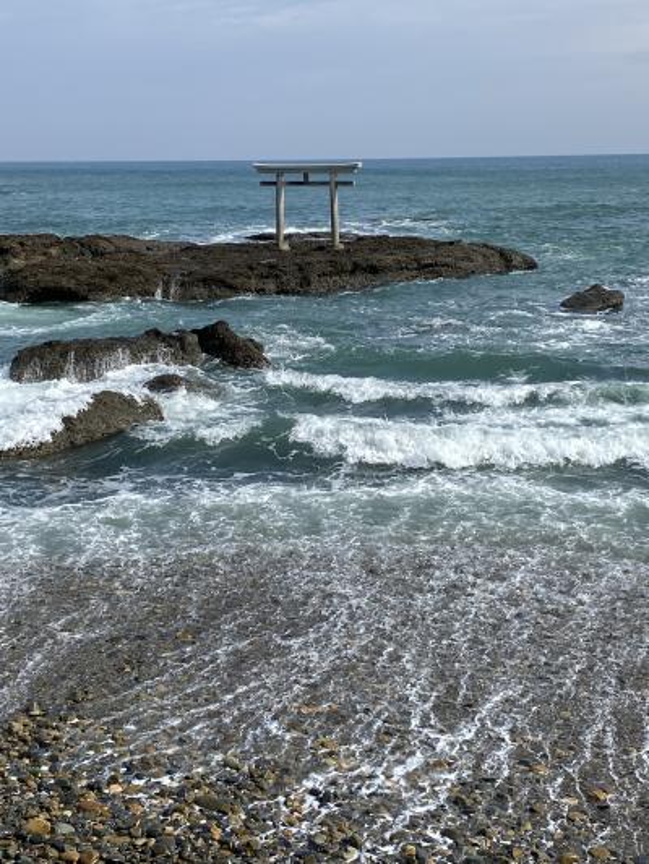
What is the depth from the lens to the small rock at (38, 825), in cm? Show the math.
Edges: (22, 826), (51, 826)
Actual size across the view: about 17.2 cm
Apparent size = 51 - 22 = 29 px
Focal length: about 1090 px
Distance from the camera = focal length * actual size / apparent size = 1090 * 17.2 / 29 = 646.5 cm
